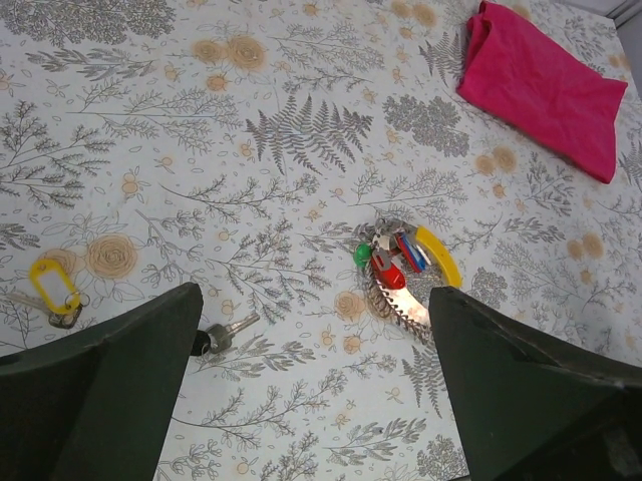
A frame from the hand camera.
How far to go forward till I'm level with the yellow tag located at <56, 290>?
3.5 in
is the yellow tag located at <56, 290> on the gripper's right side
No
